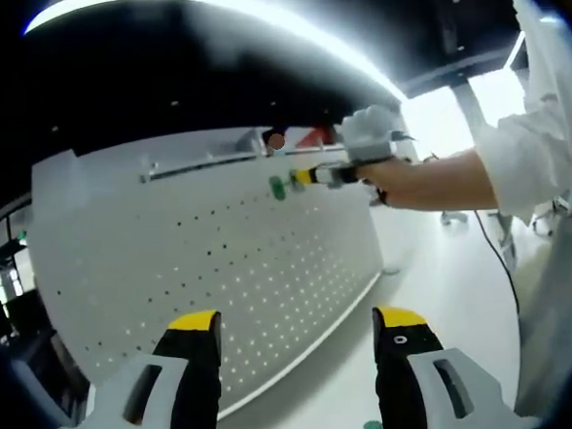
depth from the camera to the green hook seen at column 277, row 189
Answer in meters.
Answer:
0.362 meters.
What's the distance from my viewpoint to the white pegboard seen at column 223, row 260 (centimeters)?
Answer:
27.9 centimeters.
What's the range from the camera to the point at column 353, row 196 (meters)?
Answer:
0.514 meters.
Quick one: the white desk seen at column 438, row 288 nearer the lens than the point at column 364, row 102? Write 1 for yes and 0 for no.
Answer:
1
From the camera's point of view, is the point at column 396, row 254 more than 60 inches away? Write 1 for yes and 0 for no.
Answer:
0
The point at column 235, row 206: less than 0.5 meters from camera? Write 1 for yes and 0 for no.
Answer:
1
